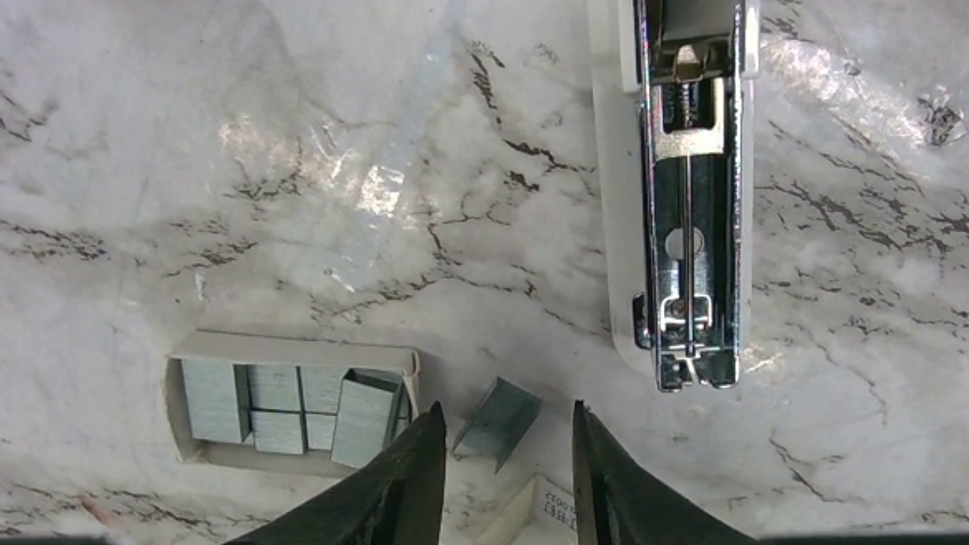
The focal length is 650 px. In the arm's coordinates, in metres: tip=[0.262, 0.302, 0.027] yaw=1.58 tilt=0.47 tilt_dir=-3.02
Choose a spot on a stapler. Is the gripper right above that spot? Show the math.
Stapler: at (671, 4)
Where the gripper would land: (512, 405)
Error right in the picture ≈ 0.028 m
Error up in the picture ≈ 0.084 m
Picture right, in the arm's axes = (cos(yaw), sin(yaw)) = (cos(1.58), sin(1.58)) = (-0.009, 1.000)
Picture up, in the arm's axes = (-sin(yaw), cos(yaw)) = (-1.000, -0.009)
Move = error right × picture right + error up × picture up = 0.028 × (-0.009, 1.000) + 0.084 × (-1.000, -0.009) = (-0.084, 0.027) m
Target = tip + move = (0.262, 0.302) + (-0.084, 0.027) = (0.178, 0.329) m
Distance to move = √((-0.084)² + 0.027²) = 0.088 m
Lined up (within 0.02 m)? 0.088 ≥ 0.02, so no
